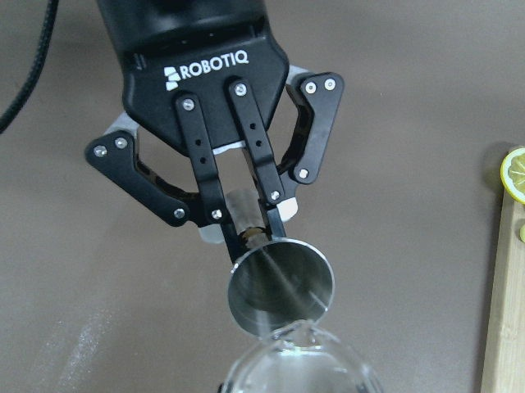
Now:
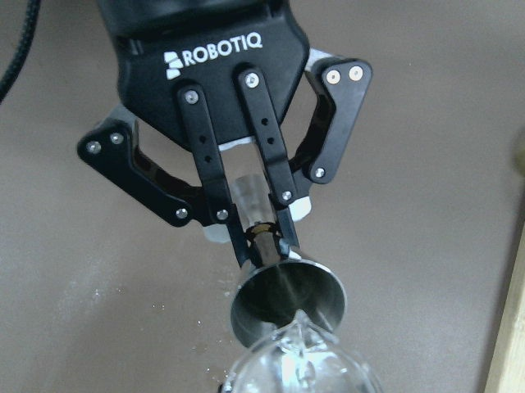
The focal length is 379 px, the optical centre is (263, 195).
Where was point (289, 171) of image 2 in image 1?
[276, 172]
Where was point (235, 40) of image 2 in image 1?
[225, 57]
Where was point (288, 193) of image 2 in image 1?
[276, 193]
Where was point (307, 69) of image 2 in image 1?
[287, 82]
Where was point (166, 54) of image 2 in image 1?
[165, 69]
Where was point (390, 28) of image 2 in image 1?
[361, 63]
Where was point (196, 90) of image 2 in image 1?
[192, 98]
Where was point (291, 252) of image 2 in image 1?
[281, 238]
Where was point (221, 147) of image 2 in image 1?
[214, 151]
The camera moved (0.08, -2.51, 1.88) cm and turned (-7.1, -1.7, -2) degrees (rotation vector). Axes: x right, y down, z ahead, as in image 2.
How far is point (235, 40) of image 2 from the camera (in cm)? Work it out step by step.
Same point in image 1: (225, 57)
Lens distortion: small
Corrected for the turn = (225, 57) rotated by (7.1, 1.7, 2) degrees = (240, 0)
Parallax in y = 0 - 40 = -40 px
Pixels from centre = 0 - 195 = -195 px
Depth = (focal length * move down - pixels from centre * move ahead) / parallax = (379 * (-2.51) - (-195) * 1.88) / (-40) = (-951.29 - (-366.6)) / (-40) = -584.69 / (-40) = 14.6 cm
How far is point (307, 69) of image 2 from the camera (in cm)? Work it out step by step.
Same point in image 1: (287, 82)
Lens distortion: small
Corrected for the turn = (287, 82) rotated by (7.1, 1.7, 2) degrees = (305, 29)
Parallax in y = 29 - 69 = -40 px
Pixels from centre = 29 - 195 = -166 px
Depth = (focal length * move down - pixels from centre * move ahead) / parallax = (379 * (-2.51) - (-166) * 1.88) / (-40) = (-951.29 - (-312.08)) / (-40) = -639.21 / (-40) = 16.0 cm
